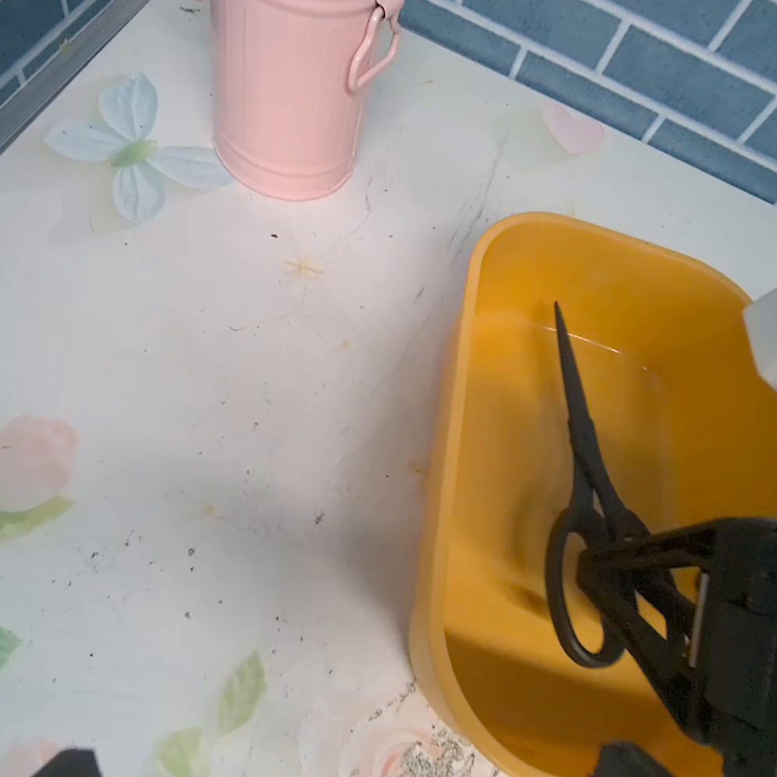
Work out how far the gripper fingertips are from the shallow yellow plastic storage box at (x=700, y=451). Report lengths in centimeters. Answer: 26.8
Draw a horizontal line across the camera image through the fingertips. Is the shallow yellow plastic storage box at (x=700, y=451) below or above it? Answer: above
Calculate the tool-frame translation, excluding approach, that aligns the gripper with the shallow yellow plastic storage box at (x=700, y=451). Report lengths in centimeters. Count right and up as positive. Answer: [18.9, -4.0]
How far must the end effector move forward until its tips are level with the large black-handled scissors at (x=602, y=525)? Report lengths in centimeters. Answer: 14.1
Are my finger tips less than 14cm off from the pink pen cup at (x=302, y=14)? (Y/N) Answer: N
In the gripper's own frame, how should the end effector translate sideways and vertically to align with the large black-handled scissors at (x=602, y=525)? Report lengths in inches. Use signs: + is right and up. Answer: [4.7, -2.1]
